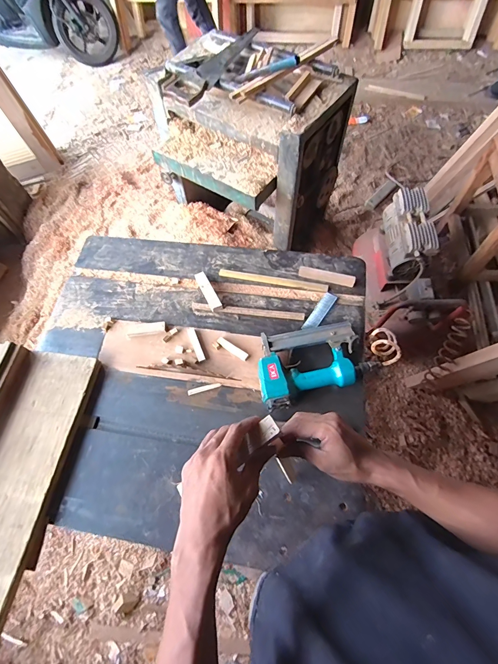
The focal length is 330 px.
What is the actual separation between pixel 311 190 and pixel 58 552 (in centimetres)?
181.2

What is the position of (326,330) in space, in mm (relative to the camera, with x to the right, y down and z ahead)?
(178, -4, 753)

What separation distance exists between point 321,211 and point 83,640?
6.509ft

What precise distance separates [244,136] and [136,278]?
0.682 m

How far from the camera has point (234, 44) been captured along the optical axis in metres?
1.288

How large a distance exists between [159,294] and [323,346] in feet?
1.443

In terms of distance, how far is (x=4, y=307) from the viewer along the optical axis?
192.9 centimetres

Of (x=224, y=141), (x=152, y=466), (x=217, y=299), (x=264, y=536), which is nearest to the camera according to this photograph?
(x=264, y=536)

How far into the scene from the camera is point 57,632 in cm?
116.5

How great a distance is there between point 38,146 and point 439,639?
9.655 ft

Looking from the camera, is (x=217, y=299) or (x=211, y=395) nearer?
(x=211, y=395)

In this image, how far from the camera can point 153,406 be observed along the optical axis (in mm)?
738

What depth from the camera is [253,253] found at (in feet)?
2.921

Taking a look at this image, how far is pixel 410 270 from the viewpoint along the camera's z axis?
1147 millimetres

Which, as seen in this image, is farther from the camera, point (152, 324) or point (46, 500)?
point (152, 324)

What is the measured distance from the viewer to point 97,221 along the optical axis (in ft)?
6.332

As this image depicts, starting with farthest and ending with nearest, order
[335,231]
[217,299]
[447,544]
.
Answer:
[335,231] → [217,299] → [447,544]

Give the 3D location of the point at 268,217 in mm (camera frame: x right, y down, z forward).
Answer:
(101, -598, 1722)

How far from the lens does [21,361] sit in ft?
2.507

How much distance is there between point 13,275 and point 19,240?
220mm

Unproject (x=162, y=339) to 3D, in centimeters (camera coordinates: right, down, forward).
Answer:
(-20.9, 1.7, 79.7)

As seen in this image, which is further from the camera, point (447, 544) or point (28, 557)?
point (28, 557)

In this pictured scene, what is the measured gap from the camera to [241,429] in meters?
0.374
